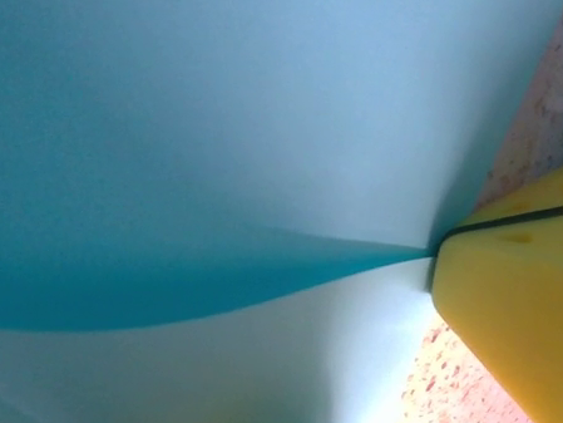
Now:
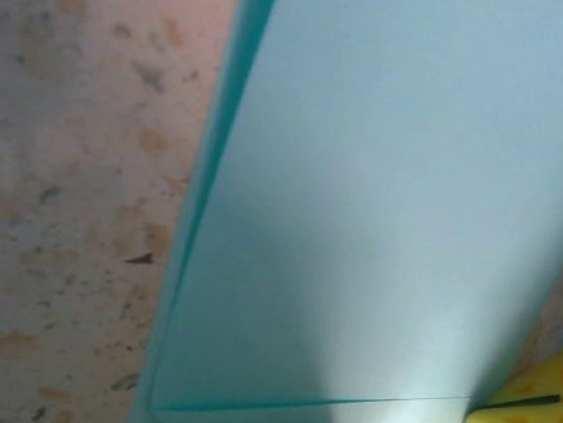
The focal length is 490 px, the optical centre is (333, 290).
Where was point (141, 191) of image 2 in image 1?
out of view
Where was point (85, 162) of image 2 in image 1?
out of view
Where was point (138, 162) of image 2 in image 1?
out of view
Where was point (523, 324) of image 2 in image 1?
[484, 151]
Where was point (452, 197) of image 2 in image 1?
out of view
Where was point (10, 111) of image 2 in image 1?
out of view
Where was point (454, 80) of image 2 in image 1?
out of view
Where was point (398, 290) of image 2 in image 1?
[254, 46]
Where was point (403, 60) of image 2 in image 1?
out of view
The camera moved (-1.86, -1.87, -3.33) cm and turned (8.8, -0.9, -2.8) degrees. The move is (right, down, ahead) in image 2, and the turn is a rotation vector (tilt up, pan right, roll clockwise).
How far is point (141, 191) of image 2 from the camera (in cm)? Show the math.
Match in image 1: out of view, so can't triangulate
Depth ≈ 5.6 cm
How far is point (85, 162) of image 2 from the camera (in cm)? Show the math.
Match in image 1: out of view, so can't triangulate
Depth ≈ 5.2 cm
